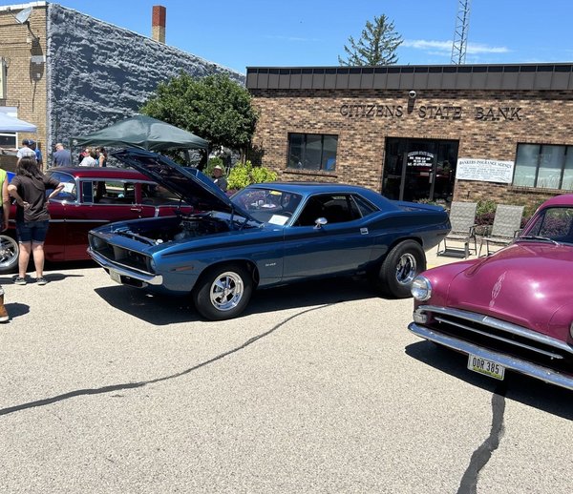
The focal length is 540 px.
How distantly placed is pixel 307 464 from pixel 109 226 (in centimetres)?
444

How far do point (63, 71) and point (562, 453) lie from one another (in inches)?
712

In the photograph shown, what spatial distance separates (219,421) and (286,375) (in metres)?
0.98

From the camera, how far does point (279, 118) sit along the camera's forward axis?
1855cm

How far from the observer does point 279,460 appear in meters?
3.26

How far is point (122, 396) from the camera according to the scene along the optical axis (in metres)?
4.02

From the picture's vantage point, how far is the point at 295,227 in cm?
637

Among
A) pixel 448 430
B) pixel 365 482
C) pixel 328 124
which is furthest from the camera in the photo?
pixel 328 124

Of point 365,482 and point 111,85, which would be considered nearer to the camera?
point 365,482

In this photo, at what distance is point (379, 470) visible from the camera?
10.5 feet

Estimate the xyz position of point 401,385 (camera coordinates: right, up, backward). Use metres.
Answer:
(0.95, -1.14, -4.47)

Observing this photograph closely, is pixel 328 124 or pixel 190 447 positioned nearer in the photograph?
pixel 190 447

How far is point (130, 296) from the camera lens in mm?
6797

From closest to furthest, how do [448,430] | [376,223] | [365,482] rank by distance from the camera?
[365,482] → [448,430] → [376,223]

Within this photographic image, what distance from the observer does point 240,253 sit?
19.2ft

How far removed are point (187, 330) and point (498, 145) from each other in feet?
41.5

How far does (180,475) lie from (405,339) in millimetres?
3241

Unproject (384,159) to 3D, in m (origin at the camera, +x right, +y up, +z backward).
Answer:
(3.08, 2.75, -17.11)

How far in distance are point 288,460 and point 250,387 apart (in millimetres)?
1072

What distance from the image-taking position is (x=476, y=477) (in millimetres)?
3188

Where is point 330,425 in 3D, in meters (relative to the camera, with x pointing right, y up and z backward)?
(0.30, -1.23, -3.72)

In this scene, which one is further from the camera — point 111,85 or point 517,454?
point 111,85

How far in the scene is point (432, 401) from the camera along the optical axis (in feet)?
13.8
